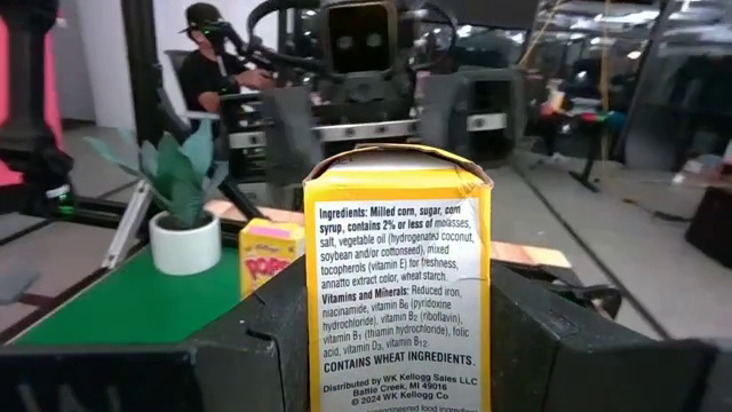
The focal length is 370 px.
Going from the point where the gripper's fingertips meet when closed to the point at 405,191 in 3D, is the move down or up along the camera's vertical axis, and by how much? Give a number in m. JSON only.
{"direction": "up", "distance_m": 0.021}

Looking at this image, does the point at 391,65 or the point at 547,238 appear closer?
the point at 391,65

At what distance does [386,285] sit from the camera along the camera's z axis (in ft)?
0.267

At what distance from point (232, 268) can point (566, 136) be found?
4492 millimetres

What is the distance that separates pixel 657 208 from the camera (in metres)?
3.732

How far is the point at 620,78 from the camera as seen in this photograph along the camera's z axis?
381.6cm

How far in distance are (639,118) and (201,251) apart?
486.5 centimetres

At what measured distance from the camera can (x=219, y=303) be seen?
51.4 cm

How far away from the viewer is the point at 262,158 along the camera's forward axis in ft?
0.807

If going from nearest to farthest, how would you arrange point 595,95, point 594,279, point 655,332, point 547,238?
1. point 655,332
2. point 594,279
3. point 547,238
4. point 595,95

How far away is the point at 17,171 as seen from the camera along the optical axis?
0.645 m

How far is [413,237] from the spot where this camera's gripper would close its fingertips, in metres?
0.029

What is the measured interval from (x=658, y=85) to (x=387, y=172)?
198.34 inches

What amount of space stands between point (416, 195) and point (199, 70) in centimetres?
199.8

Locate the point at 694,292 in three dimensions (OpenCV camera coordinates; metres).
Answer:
(2.119, 0.569, 2.349)

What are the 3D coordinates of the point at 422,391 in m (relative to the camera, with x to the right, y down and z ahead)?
(0.013, 0.041, 0.081)

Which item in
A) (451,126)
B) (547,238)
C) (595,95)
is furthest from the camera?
(595,95)

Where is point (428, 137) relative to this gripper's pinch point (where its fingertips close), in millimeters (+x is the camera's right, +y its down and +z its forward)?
(25, -55, 97)

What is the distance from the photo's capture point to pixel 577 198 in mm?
3895

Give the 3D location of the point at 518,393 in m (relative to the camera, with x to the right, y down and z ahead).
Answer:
(0.030, 0.037, 0.072)

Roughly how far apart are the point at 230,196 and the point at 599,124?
454.8cm

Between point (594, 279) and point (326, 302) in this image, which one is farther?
point (594, 279)

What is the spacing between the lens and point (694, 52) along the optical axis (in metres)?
3.717

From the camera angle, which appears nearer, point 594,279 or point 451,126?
point 451,126

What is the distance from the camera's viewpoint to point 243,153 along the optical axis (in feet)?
0.803

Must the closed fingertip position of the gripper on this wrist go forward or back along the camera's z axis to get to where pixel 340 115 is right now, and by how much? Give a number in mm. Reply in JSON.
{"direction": "forward", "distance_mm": 121}

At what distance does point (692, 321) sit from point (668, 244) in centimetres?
120.8
